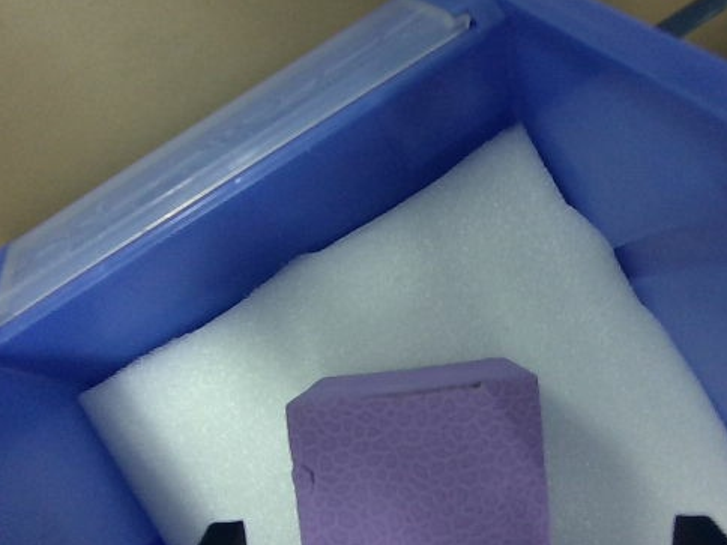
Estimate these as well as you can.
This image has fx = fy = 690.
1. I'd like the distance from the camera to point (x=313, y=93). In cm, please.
19.7 cm or so.
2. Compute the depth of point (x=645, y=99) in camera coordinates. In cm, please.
I'd estimate 14.4 cm.
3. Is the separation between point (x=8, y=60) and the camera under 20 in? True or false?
true
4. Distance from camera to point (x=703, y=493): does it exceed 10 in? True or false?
false
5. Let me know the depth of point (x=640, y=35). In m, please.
Around 0.147 m.
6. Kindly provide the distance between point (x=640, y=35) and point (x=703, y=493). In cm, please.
My estimate is 14.4 cm.
